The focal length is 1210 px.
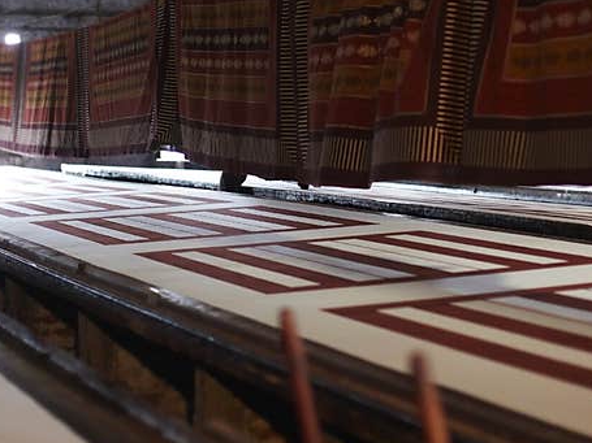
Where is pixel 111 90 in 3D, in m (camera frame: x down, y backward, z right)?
(-0.90, -8.32, -1.26)

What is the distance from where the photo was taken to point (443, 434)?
4.52 feet

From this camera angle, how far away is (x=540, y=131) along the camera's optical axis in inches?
158

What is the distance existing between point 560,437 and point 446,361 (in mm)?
666

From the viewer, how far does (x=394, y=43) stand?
4.72 metres

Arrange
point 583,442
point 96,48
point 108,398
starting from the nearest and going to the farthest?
point 583,442
point 108,398
point 96,48

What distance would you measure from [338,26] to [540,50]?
4.47 ft

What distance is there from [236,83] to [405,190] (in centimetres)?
296

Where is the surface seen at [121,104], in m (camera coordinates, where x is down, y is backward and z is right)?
(-0.77, -8.04, -1.15)

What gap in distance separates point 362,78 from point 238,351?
2.42m

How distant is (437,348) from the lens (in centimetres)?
273

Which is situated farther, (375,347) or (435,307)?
(435,307)

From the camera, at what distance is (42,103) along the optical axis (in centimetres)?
1013

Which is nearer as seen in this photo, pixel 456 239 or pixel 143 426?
pixel 143 426

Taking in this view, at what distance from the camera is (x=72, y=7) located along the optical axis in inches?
893

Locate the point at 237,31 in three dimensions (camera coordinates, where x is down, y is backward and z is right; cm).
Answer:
(-99, -631, -30)

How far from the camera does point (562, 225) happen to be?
17.3 ft

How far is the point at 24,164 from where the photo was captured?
2089cm

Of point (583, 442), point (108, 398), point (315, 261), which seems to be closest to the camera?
point (583, 442)

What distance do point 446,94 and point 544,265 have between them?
70 cm

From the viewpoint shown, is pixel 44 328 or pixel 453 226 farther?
pixel 453 226

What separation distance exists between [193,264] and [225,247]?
1.92 ft

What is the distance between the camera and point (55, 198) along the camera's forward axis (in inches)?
324
